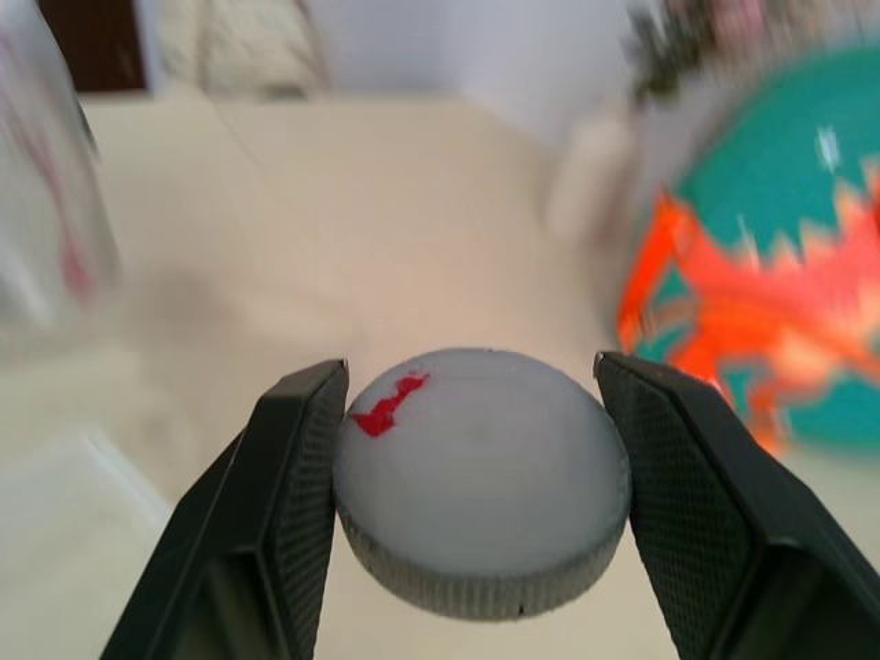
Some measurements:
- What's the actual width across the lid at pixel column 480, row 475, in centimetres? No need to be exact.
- About 4 cm.
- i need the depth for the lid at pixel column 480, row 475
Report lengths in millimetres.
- Estimated at 79 mm.
